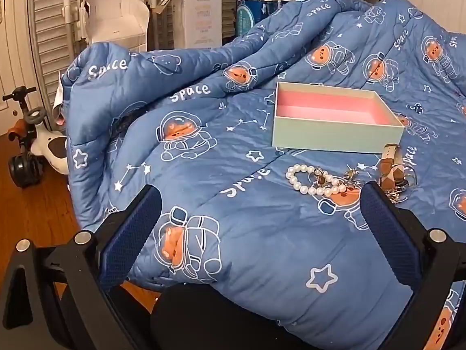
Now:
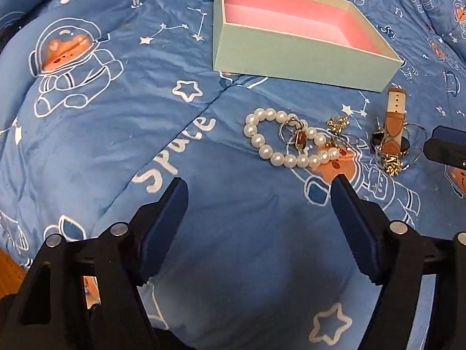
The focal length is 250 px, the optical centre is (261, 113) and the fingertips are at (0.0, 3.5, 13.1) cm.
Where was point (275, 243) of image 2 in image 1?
[293, 227]
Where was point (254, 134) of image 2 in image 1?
[291, 177]
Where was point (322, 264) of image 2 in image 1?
[321, 241]
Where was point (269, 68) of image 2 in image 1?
[308, 143]
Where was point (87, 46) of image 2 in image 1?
[193, 129]
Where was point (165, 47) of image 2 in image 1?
[242, 133]
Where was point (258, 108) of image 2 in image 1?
[296, 164]
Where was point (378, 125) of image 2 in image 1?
[380, 172]
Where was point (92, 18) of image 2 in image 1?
[194, 113]
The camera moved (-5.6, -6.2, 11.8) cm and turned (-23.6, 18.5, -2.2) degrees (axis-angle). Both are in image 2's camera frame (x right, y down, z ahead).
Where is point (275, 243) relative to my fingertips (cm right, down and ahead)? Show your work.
In image 1: (293, 227)
Lens distortion: noticeable, but triangulation still works here
Corrected for the turn = (293, 227) rotated by (23.6, -18.5, 2.2) degrees = (209, 116)
Shift in y = 116 - 243 = -127 px
Pixels from centre = 116 - 113 = 3 px
Depth = (focal length * move down - pixels from centre * move ahead) / shift = (250 * (-6.2) - 3 * 11.8) / (-127) = (-1550 - 35.4) / (-127) = -1585.4 / (-127) = 12.5 cm
Right of the camera ~ 0.8 cm
Down from the camera ~ 7.2 cm
Offset = (right, down, depth) - fingertips = (0.8, 7.2, 12.5) - (0.0, 3.5, 13.1) = (0.8, 3.7, -0.6) cm
Between the fingers? no
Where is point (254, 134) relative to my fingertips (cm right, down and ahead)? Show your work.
In image 1: (291, 177)
Lens distortion: small
Corrected for the turn = (291, 177) rotated by (23.6, -18.5, 2.2) degrees = (208, 71)
Shift in y = 71 - 134 = -63 px
Pixels from centre = 71 - 113 = -42 px
Depth = (focal length * move down - pixels from centre * move ahead) / shift = (250 * (-6.2) - (-42) * 11.8) / (-63) = (-1550 - (-495.6)) / (-63) = -1054.4 / (-63) = 16.7 cm
Right of the camera = (x - centre x) * depth / focal length = (254 - 261) * 16.7 / 250 = -0.5 cm
Down from the camera = (y - centre y) * depth / focal length = (134 - 113) * 16.7 / 250 = 1.4 cm
Offset = (right, down, depth) - fingertips = (-0.5, 1.4, 16.7) - (0.0, 3.5, 13.1) = (-0.5, -2.1, 3.6) cm
Between the fingers? no
